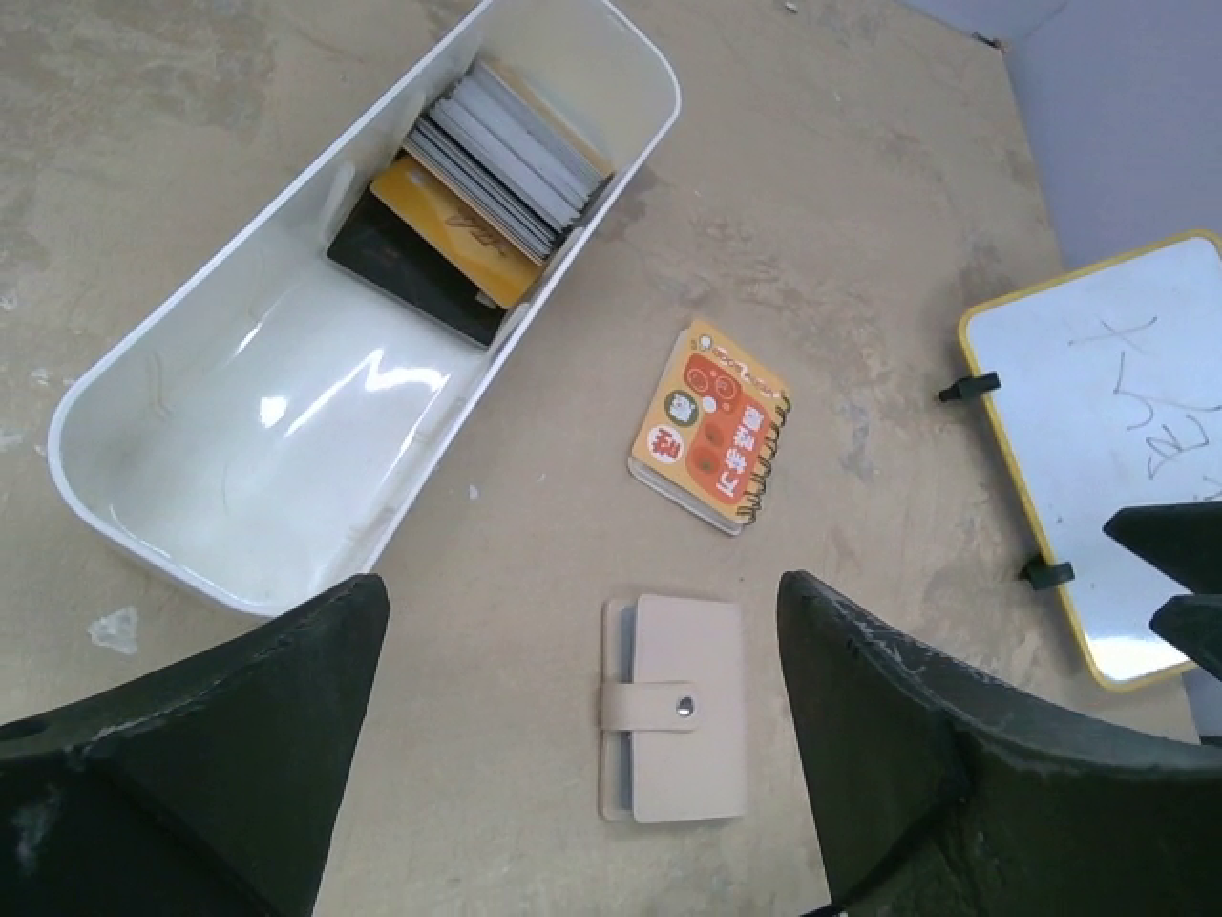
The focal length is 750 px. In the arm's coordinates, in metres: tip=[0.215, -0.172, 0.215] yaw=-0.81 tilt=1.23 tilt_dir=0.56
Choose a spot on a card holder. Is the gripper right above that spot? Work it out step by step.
Card holder: pixel (673, 707)
Where the gripper would land: (362, 663)
Gap right in the picture ≈ 0.143 m
Gap up in the picture ≈ -0.016 m
Picture right, in the arm's axes = (cos(yaw), sin(yaw)) = (cos(-0.81), sin(-0.81)) = (0.689, -0.724)
Picture up, in the arm's axes = (-sin(yaw), cos(yaw)) = (0.724, 0.689)
Move = gap right × picture right + gap up × picture up = 0.143 × (0.689, -0.724) + (-0.016) × (0.724, 0.689) = (0.087, -0.115) m
Target = tip + move = (0.215, -0.172) + (0.087, -0.115) = (0.302, -0.287) m
Length of the move = √(0.087² + (-0.115)²) = 0.144 m
Lined up (within 0.02 m)? 0.144 ≥ 0.02, so no
